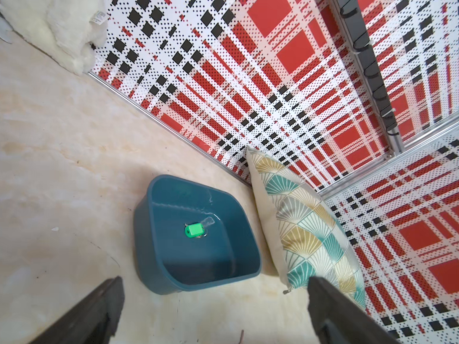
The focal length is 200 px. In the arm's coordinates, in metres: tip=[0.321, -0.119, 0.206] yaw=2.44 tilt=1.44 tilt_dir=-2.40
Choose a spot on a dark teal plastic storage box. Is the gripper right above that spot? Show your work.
Dark teal plastic storage box: at (182, 263)
Where the gripper would land: below the image
Gap right in the image ≈ 0.112 m
Gap up in the image ≈ 0.137 m
Image right, in the arm's axes = (cos(yaw), sin(yaw)) = (cos(2.44), sin(2.44)) = (-0.764, 0.645)
Image up, in the arm's axes = (-sin(yaw), cos(yaw)) = (-0.645, -0.764)
Move = gap right × image right + gap up × image up = 0.112 × (-0.764, 0.645) + 0.137 × (-0.645, -0.764) = (-0.174, -0.032) m
New position = tip + move = (0.321, -0.119) + (-0.174, -0.032) = (0.147, -0.151) m
Length of the move = √((-0.174)² + (-0.032)²) = 0.177 m
Lined up (within 0.02 m)? 0.177 ≥ 0.02, so no
